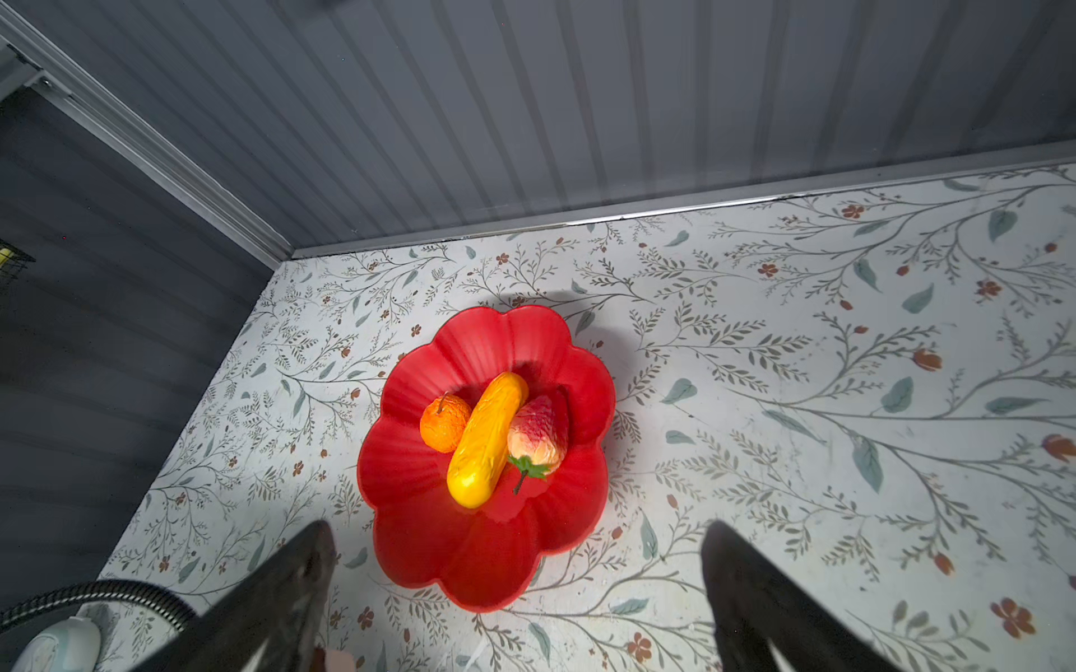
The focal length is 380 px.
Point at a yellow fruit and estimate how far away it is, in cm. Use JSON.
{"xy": [479, 458], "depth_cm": 33.2}
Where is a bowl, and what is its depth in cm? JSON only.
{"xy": [476, 551], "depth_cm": 32.4}
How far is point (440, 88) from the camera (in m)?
0.416
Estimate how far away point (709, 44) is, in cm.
32.0
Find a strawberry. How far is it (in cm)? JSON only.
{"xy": [539, 423], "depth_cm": 32.0}
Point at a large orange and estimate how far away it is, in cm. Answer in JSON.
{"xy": [446, 416], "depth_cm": 37.0}
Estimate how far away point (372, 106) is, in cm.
45.9
